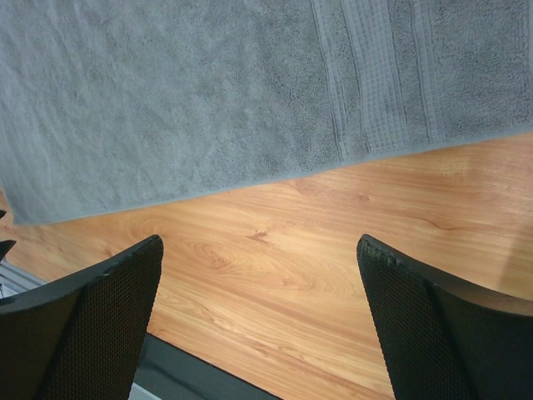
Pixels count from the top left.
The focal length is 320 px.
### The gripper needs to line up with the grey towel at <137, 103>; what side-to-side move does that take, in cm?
left: 13.2

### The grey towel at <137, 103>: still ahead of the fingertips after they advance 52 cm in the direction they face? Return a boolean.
false

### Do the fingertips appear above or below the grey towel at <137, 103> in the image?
below

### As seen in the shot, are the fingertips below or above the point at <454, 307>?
above

